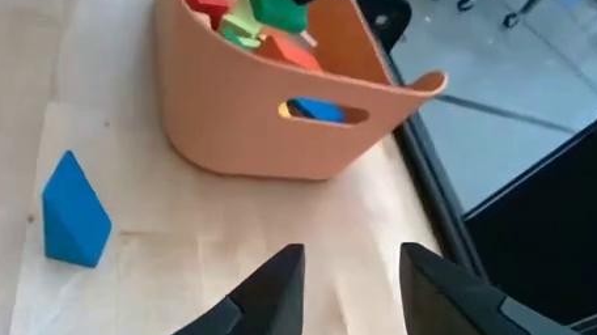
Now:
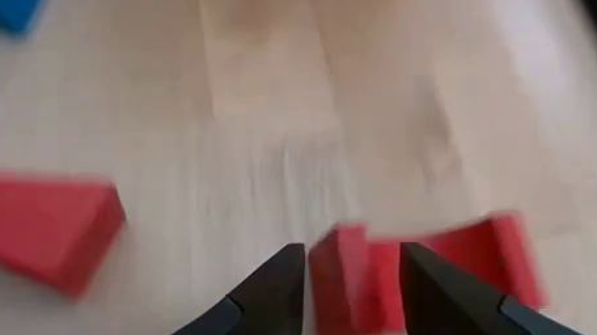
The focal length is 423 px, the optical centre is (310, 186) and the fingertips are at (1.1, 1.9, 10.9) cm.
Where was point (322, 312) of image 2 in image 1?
out of view
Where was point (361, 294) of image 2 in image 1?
out of view
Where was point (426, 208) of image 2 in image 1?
out of view
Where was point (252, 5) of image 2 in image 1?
[227, 234]
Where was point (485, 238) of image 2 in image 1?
out of view
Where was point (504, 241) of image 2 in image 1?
out of view
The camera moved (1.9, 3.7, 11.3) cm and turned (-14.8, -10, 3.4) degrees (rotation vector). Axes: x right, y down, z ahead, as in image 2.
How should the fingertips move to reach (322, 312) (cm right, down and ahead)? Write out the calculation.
Same point in image 1: out of view, so can't triangulate
Estimated depth: about 12.2 cm
Right of the camera = (x - centre x) * depth / focal length = (322 - 310) * 12.2 / 423 = 0.3 cm
Down from the camera = (y - centre y) * depth / focal length = (312 - 186) * 12.2 / 423 = 3.6 cm
Offset = (right, down, depth) - fingertips = (0.3, 3.6, 12.2) - (1.1, 1.9, 10.9) = (-0.8, 1.7, 1.3) cm
If I closed now, would that point be between the fingertips? no
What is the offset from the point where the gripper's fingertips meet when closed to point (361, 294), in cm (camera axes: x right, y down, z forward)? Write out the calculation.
Same point in image 1: out of view, so can't triangulate
Estimated depth: about 10.9 cm
Right of the camera = (x - centre x) * depth / focal length = (361 - 310) * 10.9 / 423 = 1.3 cm
Down from the camera = (y - centre y) * depth / focal length = (294 - 186) * 10.9 / 423 = 2.8 cm
Offset = (right, down, depth) - fingertips = (1.3, 2.8, 10.9) - (1.1, 1.9, 10.9) = (0.2, 0.9, 0.0) cm
If I closed now, would that point be between the fingertips? yes
